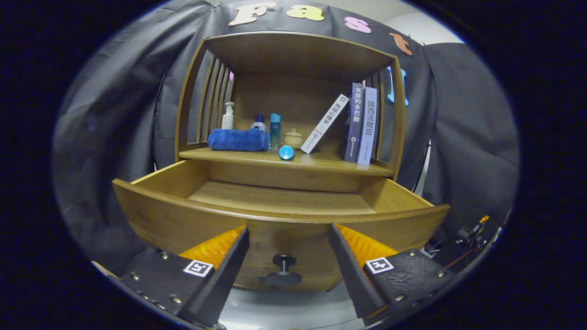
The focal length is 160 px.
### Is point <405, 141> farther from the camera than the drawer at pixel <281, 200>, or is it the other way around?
Farther: point <405, 141>

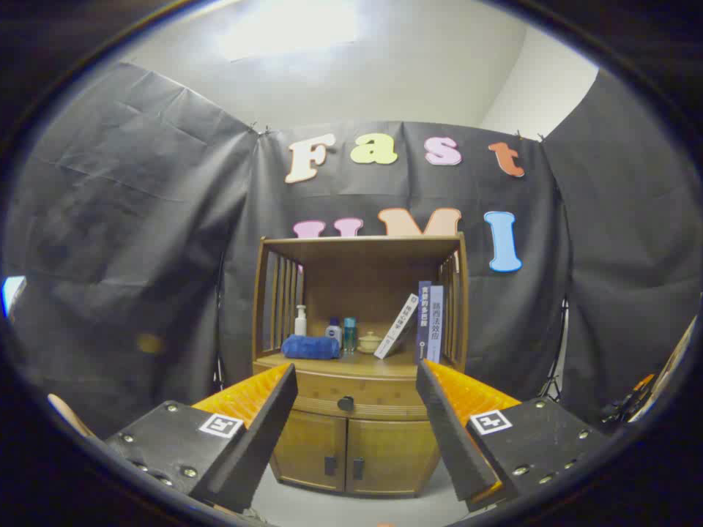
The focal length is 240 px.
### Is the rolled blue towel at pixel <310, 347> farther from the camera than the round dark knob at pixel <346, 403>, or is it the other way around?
Farther: the rolled blue towel

